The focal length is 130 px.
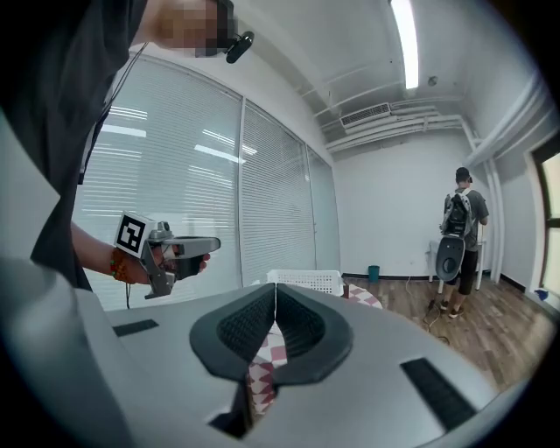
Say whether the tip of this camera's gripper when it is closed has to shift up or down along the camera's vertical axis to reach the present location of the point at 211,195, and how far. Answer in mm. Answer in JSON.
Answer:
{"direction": "up", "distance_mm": 211}

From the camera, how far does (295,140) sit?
1.575 meters

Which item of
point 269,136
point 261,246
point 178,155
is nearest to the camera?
point 178,155

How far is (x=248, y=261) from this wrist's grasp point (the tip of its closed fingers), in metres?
0.857

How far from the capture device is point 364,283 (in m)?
2.090

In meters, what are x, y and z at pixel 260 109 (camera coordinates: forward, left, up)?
(1.122, 0.190, 1.154)

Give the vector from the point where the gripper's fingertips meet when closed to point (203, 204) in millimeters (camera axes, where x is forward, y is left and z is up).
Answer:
(605, 434, 153)

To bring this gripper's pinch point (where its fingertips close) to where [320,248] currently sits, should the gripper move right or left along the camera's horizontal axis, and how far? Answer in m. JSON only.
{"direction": "right", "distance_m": 0.594}

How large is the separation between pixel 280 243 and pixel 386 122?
2.648 metres

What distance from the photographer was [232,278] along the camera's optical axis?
2.613 ft

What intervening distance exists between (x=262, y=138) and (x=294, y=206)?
2.440ft

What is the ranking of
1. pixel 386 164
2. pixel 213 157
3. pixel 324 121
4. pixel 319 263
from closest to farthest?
pixel 213 157 < pixel 319 263 < pixel 386 164 < pixel 324 121

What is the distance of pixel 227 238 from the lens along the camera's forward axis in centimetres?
80.7

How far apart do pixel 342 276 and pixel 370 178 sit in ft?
6.799

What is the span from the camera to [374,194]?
217.3 centimetres

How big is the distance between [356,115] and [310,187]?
1.595 meters

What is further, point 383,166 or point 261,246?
point 383,166

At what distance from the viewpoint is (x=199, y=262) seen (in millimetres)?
256

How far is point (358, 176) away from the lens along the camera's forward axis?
2361mm

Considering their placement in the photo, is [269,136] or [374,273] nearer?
[269,136]

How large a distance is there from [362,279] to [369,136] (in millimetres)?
2722

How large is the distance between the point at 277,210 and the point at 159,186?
89.5 centimetres

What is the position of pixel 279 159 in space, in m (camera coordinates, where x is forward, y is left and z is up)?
(1.283, -0.008, 0.633)

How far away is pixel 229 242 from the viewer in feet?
2.681

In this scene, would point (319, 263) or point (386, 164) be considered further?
point (386, 164)

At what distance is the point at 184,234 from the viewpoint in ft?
2.026

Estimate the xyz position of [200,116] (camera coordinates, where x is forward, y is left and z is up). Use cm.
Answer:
(69.1, 53.6, 72.1)
